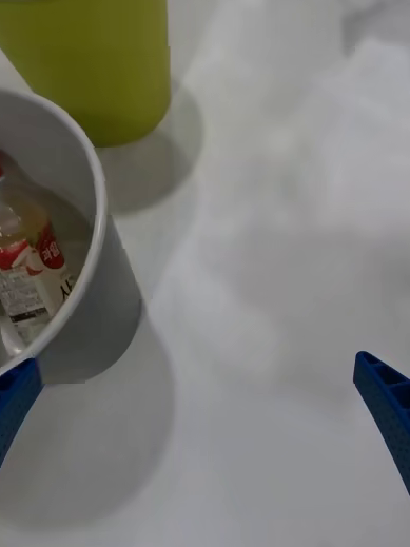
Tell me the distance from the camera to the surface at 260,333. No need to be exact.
43 centimeters
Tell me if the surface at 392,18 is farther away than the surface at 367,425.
Yes
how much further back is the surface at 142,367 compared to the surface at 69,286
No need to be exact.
6 centimeters
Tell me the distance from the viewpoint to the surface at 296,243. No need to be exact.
46 centimeters
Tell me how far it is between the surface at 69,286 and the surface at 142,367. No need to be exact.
12 centimeters
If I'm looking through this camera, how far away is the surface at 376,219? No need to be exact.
46 centimeters
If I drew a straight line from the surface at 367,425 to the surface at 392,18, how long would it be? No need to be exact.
53 centimeters
